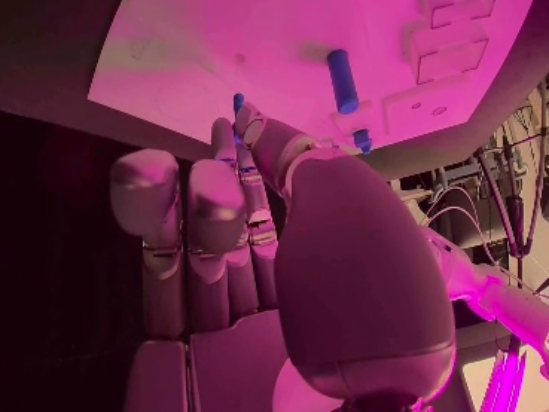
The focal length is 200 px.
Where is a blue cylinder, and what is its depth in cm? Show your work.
Pixel: (342, 84)
Edge pixels: (336, 51), (349, 112)
Apparent size = √((349 - 336)² + (112 - 51)²) = 62 px
Physical size ≈ 4.2 cm
Depth = focal length · physical size / apparent size = 200 · 4.2 / 62 = 13.5 cm
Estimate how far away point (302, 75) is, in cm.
17.2
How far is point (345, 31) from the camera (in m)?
0.130
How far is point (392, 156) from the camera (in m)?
0.441
